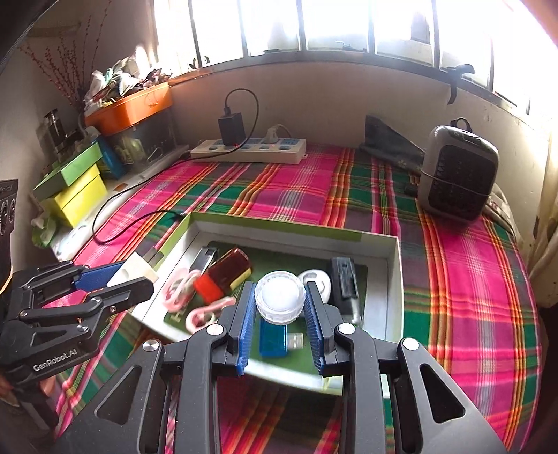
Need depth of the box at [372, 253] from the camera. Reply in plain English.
8 inches.
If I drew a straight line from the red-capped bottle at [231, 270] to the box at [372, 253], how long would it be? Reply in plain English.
Around 6 inches.
